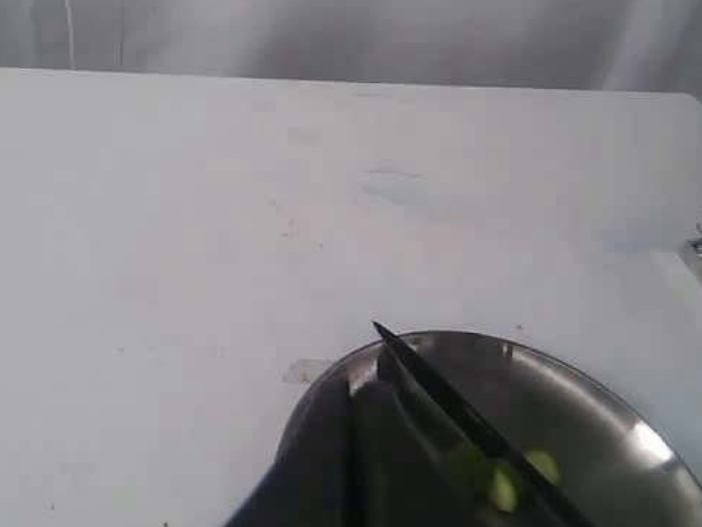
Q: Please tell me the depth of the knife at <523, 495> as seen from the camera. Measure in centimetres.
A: 40.1 centimetres
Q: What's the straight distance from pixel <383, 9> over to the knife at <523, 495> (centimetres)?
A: 56.4 centimetres
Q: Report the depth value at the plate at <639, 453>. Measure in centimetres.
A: 43.9 centimetres
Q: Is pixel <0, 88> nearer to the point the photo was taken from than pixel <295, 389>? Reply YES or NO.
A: NO
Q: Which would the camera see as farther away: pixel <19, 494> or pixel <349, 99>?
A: Pixel <349, 99>
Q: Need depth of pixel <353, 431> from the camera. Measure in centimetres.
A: 9.7 centimetres
